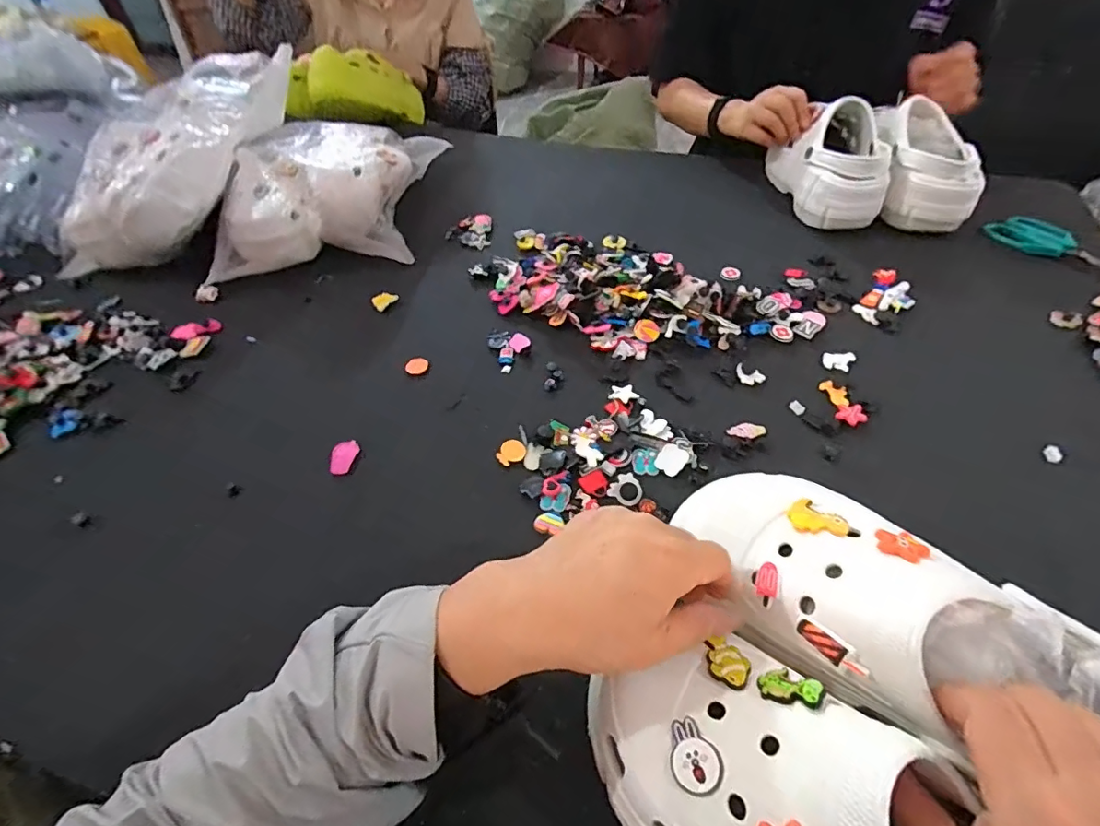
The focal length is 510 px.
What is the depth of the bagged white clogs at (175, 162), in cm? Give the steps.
Edge pixels: (252, 52), (74, 278)
Real size ≈ 36.6 cm
Size in pixels = √((252 − 74)² + (278 − 52)²) = 288 px
Distance = focal length × real size ÷ size in pixels = 510 × 36.6 ÷ 288 = 64.8 cm
